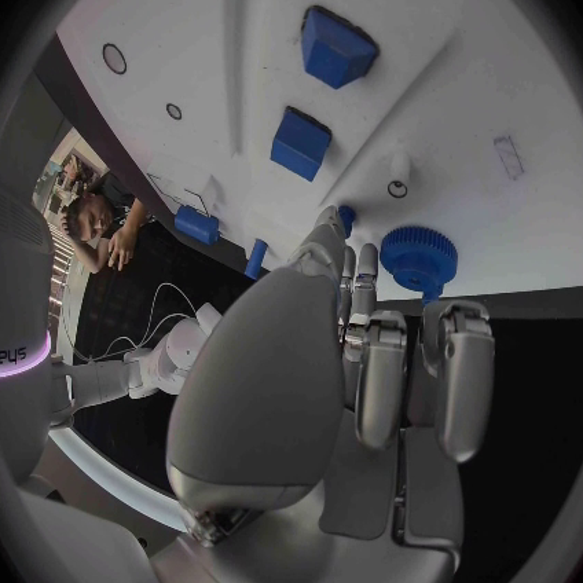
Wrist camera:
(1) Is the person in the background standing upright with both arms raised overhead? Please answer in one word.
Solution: No
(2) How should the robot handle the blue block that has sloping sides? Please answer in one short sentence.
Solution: It should grip the block gently on two opposite sides and lift it straight away from the white surface.
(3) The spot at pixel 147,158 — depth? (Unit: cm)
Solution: 15.1 cm.
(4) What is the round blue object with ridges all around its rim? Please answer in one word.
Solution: Gear
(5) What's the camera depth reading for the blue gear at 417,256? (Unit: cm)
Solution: 10.6 cm.
